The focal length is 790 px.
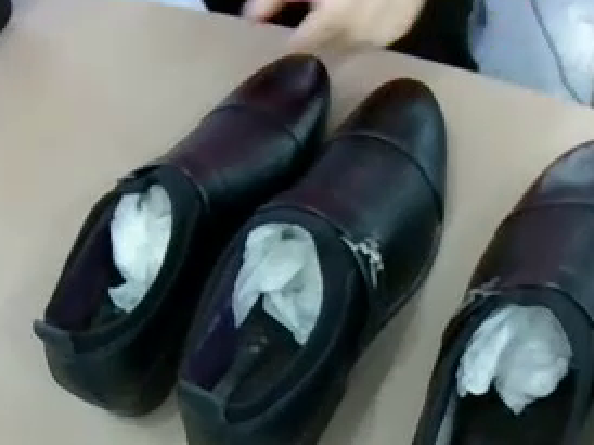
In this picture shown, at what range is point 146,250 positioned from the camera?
43.1cm

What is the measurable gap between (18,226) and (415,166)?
290 mm

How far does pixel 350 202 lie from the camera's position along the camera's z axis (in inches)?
16.49

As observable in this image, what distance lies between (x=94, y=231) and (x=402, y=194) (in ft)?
0.572

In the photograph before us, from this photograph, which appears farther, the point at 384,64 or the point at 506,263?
the point at 384,64

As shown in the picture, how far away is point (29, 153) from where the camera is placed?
0.591 meters

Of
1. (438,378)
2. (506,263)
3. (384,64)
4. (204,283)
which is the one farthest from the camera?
(384,64)

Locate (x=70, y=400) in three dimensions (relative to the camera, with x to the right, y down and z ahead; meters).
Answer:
(-0.144, 0.110, 0.475)

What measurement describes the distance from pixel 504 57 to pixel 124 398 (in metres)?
1.500

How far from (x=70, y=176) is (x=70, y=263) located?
162 mm

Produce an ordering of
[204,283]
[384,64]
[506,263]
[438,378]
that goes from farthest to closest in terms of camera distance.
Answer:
[384,64]
[204,283]
[506,263]
[438,378]

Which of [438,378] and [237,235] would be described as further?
[237,235]

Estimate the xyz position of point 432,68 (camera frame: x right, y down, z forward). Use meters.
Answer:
(0.096, -0.111, 0.549)

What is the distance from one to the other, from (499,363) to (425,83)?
0.208 meters

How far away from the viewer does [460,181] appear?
0.500 meters

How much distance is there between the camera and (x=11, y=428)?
47.3 cm

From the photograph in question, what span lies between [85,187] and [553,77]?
136.0 centimetres

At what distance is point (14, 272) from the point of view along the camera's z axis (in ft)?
1.754

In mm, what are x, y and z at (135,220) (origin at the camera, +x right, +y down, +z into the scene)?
(-90, -2, 437)

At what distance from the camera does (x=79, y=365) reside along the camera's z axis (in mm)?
398

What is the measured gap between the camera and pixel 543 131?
0.506m

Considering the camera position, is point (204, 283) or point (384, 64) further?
point (384, 64)

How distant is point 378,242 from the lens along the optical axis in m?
0.410
